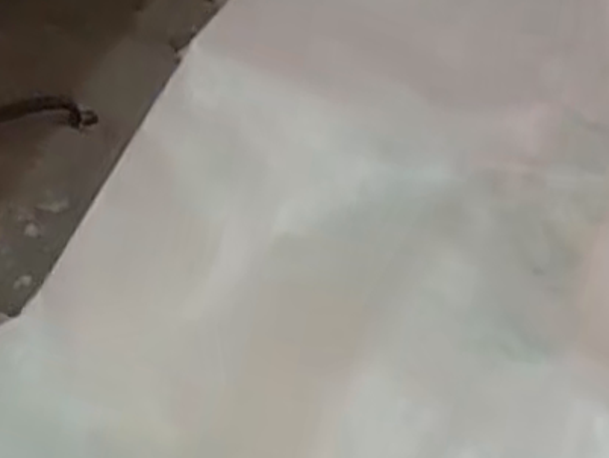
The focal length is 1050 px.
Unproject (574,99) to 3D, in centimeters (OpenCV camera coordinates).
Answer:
(17.8, -8.5, 70.9)

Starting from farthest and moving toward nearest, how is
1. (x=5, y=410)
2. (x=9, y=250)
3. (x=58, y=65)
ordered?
(x=58, y=65), (x=9, y=250), (x=5, y=410)

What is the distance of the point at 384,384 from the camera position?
63.1cm

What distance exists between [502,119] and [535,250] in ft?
0.30

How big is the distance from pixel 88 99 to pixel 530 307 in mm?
555

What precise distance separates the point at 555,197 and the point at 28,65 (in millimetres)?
588

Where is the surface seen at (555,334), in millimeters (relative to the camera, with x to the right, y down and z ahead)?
(165, 70, 698)

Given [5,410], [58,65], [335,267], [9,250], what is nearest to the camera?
[5,410]

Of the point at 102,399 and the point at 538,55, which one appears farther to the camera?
the point at 538,55

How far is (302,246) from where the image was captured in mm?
683

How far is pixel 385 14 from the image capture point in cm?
70.0

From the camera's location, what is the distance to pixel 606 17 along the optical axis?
2.280ft

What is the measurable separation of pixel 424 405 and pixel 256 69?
0.827ft

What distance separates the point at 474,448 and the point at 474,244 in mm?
146

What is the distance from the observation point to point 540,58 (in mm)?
704

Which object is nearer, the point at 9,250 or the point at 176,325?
the point at 176,325

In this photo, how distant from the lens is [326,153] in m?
0.72

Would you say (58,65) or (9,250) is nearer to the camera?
(9,250)

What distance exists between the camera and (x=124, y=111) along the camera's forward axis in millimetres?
1076

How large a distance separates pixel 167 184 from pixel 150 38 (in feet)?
1.53

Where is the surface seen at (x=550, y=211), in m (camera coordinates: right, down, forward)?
(0.167, -0.011, 0.727)

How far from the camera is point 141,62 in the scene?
1.12 metres

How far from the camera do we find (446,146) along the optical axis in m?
0.72
